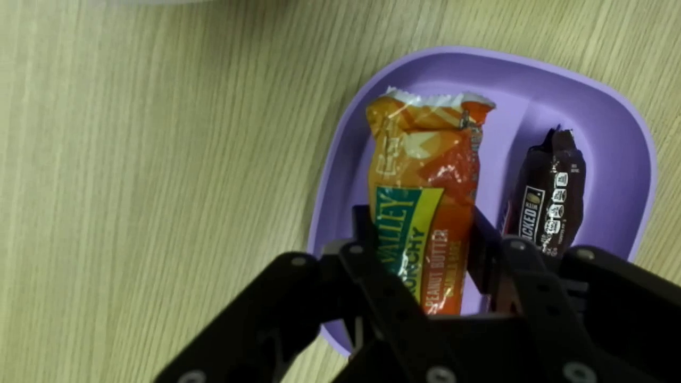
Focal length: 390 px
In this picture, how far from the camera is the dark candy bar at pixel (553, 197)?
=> about 20.4 cm
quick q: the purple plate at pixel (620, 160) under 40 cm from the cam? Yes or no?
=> yes
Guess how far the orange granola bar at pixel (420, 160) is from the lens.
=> about 14.0 cm
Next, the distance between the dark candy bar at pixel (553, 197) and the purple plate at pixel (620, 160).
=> about 5.8 cm
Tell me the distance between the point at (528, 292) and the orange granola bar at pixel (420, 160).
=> about 6.0 cm
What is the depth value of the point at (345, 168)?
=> about 21.6 cm
